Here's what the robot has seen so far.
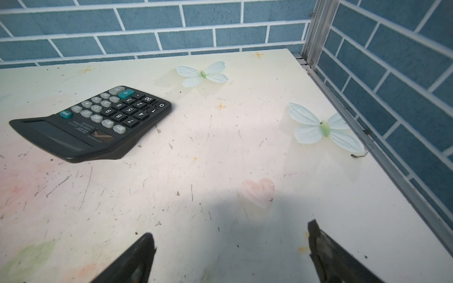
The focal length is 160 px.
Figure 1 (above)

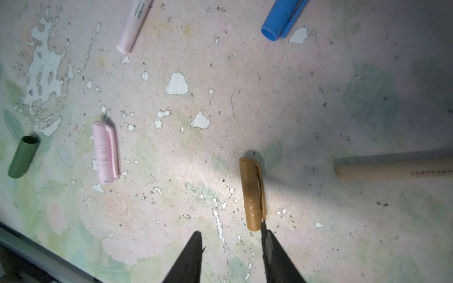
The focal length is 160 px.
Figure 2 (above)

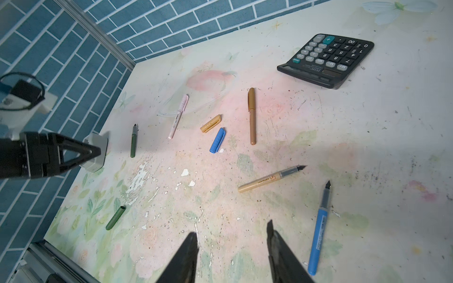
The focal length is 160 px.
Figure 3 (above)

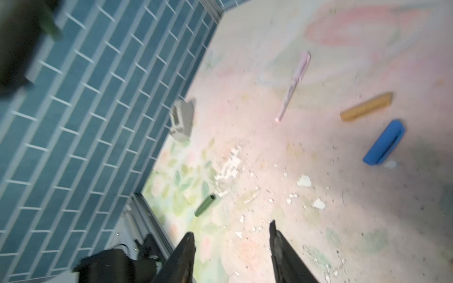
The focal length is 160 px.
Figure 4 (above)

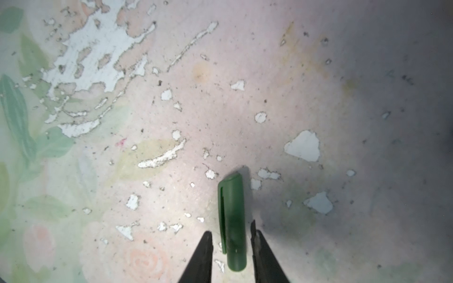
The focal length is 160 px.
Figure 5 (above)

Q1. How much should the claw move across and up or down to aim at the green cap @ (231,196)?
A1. 0.2 centimeters right / 1.8 centimeters up.

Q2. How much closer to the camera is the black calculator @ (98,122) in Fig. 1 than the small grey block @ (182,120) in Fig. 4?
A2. 27.3 centimeters.

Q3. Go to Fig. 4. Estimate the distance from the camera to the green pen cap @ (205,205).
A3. 34.6 centimeters.

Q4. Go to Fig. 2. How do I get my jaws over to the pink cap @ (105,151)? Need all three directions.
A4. 12.0 centimeters left / 1.5 centimeters up / 7.7 centimeters forward.

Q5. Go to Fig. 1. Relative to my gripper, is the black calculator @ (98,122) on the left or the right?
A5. Left.

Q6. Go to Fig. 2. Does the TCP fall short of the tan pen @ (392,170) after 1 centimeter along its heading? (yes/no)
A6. Yes.

